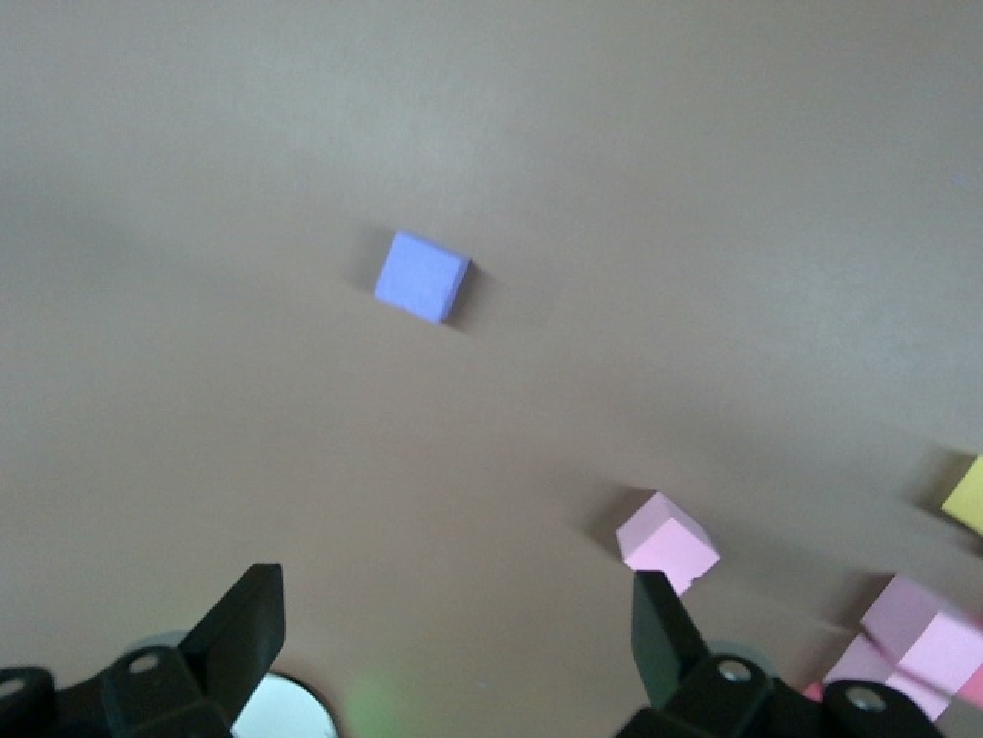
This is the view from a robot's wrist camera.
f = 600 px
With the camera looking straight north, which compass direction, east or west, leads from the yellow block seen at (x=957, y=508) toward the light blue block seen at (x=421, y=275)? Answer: west
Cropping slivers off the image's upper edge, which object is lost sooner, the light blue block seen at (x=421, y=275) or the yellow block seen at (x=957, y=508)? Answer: the light blue block
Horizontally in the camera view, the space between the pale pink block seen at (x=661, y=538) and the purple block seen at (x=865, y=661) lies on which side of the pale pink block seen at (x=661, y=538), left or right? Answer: right
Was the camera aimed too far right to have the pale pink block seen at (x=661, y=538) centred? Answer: no
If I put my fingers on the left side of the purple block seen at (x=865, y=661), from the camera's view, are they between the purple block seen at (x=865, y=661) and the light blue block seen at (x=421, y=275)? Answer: yes
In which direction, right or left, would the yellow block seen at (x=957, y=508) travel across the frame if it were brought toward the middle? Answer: left
